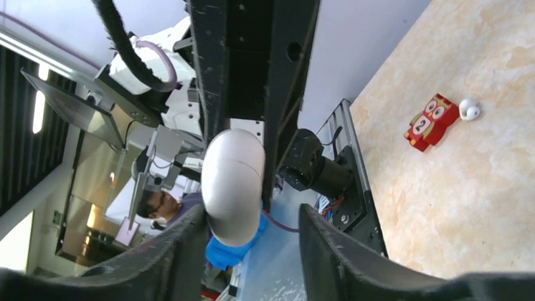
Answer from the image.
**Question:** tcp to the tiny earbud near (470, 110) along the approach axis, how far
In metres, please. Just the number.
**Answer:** 0.194

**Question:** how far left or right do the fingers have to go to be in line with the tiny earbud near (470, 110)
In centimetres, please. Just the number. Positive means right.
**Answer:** 24.2

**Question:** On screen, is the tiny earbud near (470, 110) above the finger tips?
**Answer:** yes

